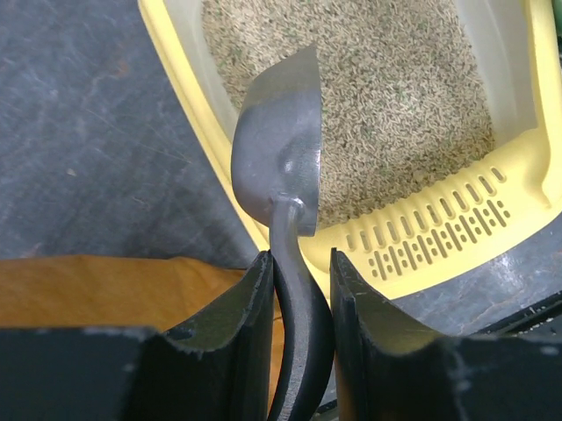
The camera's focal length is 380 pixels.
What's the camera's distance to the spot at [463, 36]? The camera is 35.3 centimetres from the spot at [463, 36].
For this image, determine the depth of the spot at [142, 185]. It's roughly 42.8 centimetres from the lens.
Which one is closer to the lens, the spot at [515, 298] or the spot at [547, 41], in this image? The spot at [547, 41], by the look of it.
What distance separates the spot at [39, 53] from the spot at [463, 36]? It comes to 43.7 centimetres.
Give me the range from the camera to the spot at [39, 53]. The depth is 42.0 centimetres.
